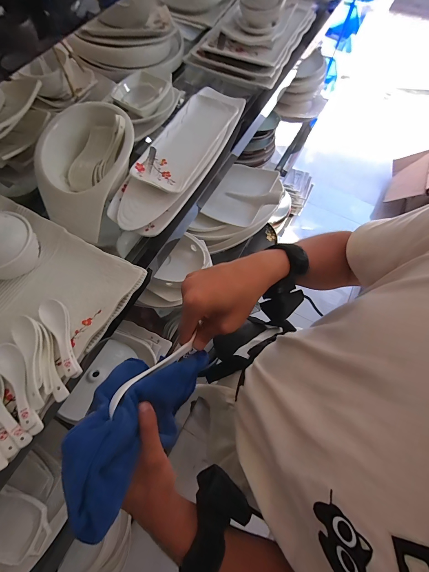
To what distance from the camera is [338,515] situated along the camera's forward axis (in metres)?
0.187

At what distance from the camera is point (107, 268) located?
0.440 metres

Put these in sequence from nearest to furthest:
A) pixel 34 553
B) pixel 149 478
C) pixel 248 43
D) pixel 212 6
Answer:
pixel 149 478, pixel 34 553, pixel 248 43, pixel 212 6

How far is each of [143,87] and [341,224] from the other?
59.31 inches

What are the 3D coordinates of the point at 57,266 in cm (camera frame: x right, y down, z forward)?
(-27.2, -3.3, 44.2)

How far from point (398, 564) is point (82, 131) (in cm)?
72.9

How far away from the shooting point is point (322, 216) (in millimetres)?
1752

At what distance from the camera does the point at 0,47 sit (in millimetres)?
1068

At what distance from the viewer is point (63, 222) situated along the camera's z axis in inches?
19.42

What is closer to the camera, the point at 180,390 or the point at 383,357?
the point at 383,357

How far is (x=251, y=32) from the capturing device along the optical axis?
743 millimetres

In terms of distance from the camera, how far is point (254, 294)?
0.281 metres

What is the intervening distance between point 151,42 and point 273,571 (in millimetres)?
1065

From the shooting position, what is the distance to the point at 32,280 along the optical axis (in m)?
0.436

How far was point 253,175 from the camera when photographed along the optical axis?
0.940 meters

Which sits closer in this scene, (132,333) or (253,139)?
(132,333)

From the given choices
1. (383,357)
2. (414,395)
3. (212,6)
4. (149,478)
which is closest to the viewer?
(414,395)

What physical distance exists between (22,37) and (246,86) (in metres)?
1.089

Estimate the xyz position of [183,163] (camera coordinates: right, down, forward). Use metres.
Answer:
(-0.068, -0.258, 0.557)

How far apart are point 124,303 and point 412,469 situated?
0.392 meters

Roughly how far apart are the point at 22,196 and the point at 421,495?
98.1 centimetres

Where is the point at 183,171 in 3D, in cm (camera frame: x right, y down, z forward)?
(-6.6, -23.2, 53.9)

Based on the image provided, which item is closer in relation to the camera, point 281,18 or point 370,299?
point 370,299
